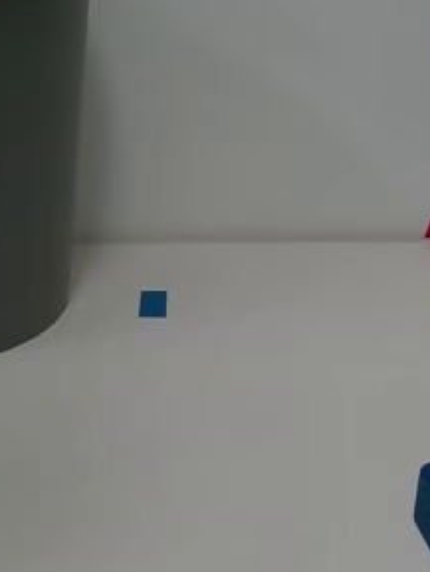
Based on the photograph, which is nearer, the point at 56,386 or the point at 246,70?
the point at 56,386

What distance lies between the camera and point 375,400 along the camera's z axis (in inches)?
18.17

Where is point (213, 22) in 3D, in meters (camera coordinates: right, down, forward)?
(-0.002, -0.193, 0.572)

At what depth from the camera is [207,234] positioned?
65.6cm

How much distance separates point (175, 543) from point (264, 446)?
86 mm

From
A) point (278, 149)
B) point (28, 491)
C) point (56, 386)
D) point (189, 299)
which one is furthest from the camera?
point (278, 149)

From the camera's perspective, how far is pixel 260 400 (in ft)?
1.493

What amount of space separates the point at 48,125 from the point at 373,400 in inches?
9.64

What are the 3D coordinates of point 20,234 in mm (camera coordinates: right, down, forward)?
(-116, -31, 459)

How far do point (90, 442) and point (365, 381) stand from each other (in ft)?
0.564

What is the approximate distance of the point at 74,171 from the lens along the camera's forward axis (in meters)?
0.495

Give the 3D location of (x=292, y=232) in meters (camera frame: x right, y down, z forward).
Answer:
(0.063, -0.045, 0.662)

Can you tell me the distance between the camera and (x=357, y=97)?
0.612 metres

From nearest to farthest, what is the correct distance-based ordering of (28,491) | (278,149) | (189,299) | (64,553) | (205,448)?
(64,553)
(28,491)
(205,448)
(189,299)
(278,149)

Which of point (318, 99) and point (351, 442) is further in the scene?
point (318, 99)

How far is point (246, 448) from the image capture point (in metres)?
0.417

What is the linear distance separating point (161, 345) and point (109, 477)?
0.130 metres

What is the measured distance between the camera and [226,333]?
0.521 m

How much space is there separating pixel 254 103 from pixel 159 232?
131 millimetres

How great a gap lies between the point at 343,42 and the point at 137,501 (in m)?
0.380

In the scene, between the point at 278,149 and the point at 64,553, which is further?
the point at 278,149

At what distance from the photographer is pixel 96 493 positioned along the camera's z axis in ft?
1.240

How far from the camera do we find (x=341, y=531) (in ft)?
1.203
